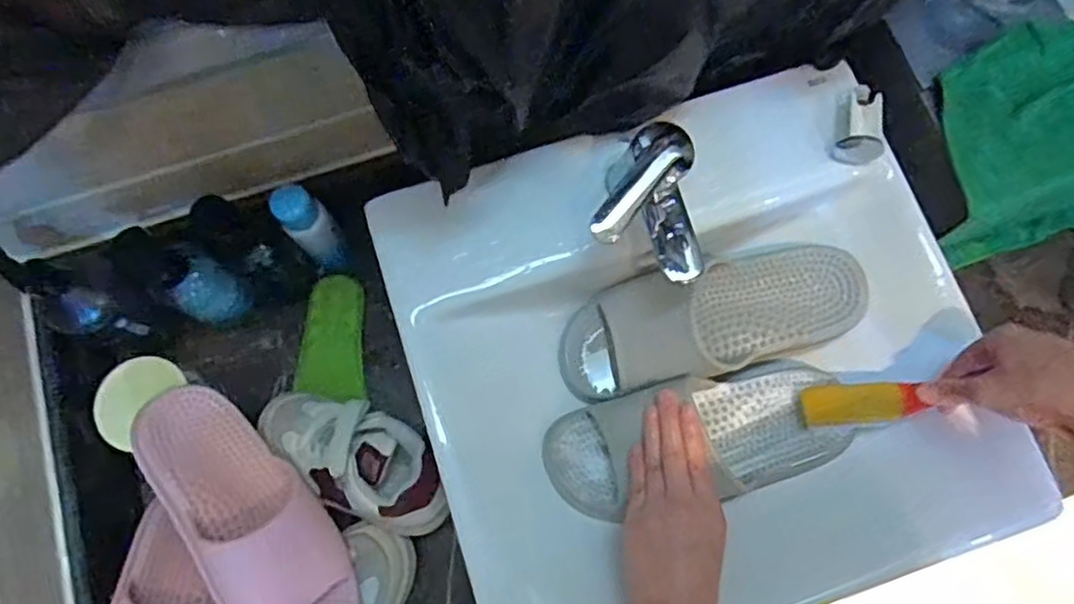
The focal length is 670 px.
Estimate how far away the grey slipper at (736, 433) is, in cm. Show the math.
Edge pixels: (541, 459), (835, 378)
True size parallel to the image plane ≈ 24.9 cm
Size in the image = √((835 − 541)² + (459 − 378)²) = 305 px
Depth = focal length × true size ÷ size in the image = 670 × 24.9 ÷ 305 = 54.7 cm
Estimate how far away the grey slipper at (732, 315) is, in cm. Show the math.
Edge pixels: (559, 351), (867, 285)
True size parallel to the image plane ≈ 28.1 cm
Size in the image = √((867 − 559)² + (351 − 285)²) = 315 px
Depth = focal length × true size ÷ size in the image = 670 × 28.1 ÷ 315 = 59.8 cm
